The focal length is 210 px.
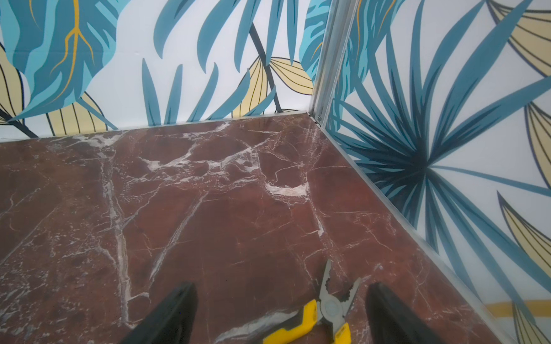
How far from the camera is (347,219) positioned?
284 mm

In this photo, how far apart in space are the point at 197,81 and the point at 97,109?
0.171 metres

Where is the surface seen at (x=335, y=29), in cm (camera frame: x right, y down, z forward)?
(11.8, -26.2, 41.3)

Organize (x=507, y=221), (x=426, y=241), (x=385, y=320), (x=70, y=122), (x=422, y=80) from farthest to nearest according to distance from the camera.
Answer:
(x=70, y=122), (x=426, y=241), (x=422, y=80), (x=507, y=221), (x=385, y=320)

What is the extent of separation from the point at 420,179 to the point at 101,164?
472 millimetres

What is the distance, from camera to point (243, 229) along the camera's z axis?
25.6 cm

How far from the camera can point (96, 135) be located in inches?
13.58

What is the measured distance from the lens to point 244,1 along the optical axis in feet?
1.144

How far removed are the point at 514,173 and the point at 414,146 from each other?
11.6 centimetres

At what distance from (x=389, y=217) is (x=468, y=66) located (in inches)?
7.65

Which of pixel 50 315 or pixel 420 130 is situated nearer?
pixel 50 315

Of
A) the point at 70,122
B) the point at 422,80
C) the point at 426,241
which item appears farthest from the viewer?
the point at 70,122

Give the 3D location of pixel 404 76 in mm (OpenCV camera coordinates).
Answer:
(198, -137, 320)

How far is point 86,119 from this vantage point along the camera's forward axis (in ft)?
1.200

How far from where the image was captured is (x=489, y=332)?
20.6 cm

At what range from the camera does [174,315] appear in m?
0.078

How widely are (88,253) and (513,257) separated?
46.2 cm

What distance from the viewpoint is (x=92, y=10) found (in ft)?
0.959

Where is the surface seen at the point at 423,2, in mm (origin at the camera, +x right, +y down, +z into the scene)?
(199, -212, 278)

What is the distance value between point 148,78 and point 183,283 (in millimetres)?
320

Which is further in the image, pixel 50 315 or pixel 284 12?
pixel 284 12

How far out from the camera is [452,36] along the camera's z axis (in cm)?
25.3

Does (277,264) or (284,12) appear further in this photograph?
(284,12)
